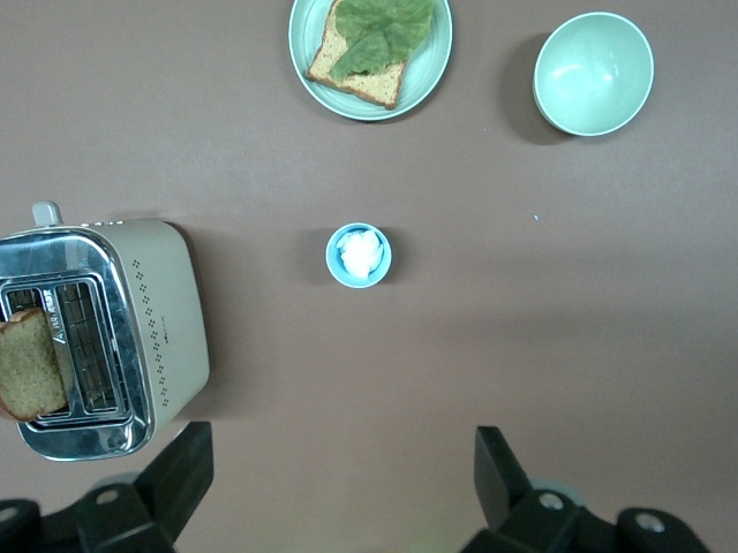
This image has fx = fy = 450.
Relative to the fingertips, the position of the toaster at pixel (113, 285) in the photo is higher.
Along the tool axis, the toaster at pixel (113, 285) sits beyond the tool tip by 287 mm.
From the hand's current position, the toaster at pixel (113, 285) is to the left.
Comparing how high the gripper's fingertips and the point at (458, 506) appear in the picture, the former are higher.
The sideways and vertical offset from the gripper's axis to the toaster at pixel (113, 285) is 251 mm to the left and 33 mm up.
